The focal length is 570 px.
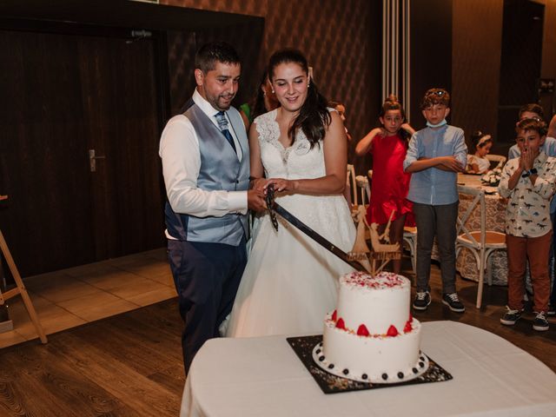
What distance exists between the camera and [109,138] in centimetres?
573

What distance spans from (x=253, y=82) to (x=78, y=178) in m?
1.94

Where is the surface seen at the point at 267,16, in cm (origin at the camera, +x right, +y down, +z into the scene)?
(-10, -182, 537)

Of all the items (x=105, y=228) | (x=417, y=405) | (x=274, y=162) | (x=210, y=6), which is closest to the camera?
(x=417, y=405)

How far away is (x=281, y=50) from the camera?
2.47m

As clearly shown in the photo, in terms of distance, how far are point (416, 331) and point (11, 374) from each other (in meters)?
2.70

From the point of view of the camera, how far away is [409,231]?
4.79 metres

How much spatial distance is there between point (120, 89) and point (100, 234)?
4.90 feet

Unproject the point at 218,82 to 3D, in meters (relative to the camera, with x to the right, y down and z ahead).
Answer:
(-0.25, -0.53, 2.36)

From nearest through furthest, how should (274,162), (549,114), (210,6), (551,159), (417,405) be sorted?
(417,405) < (274,162) < (551,159) < (210,6) < (549,114)

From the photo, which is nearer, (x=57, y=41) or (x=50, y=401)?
(x=50, y=401)

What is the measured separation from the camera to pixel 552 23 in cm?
959

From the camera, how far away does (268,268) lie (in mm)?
2557

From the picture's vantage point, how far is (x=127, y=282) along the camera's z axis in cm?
513

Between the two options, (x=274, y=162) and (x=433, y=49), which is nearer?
(x=274, y=162)

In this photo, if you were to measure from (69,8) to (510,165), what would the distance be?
11.4 feet

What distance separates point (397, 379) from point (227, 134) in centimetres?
130

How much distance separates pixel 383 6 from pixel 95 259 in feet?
13.6

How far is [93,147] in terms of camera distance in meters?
5.62

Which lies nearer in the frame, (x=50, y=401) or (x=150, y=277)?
(x=50, y=401)

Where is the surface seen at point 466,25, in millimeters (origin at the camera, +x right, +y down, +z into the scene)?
(2593, -2521, 7836)

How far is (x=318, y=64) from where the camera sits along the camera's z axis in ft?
19.8

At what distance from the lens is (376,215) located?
4590 millimetres
